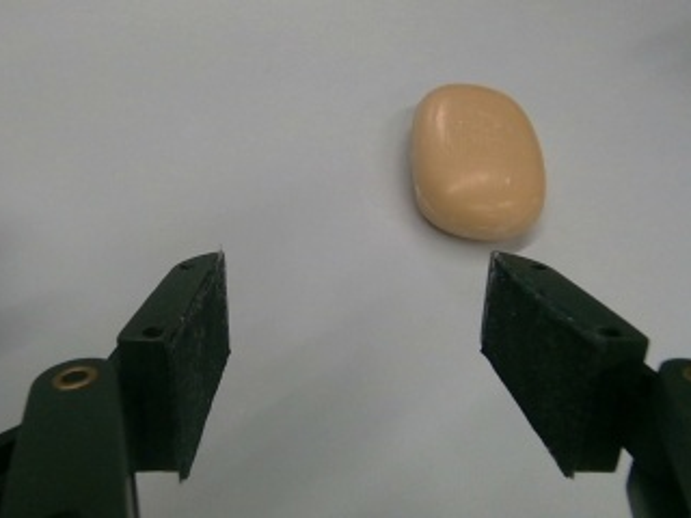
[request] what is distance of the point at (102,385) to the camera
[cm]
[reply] About 6.3 centimeters.
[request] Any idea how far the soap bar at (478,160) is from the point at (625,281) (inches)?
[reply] About 3.1 inches.
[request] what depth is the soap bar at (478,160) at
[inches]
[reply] About 7.9 inches.
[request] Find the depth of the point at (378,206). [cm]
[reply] About 20.9 centimeters.
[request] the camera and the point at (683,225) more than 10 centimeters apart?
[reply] Yes.
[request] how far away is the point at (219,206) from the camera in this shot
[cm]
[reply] About 19.7 centimeters.
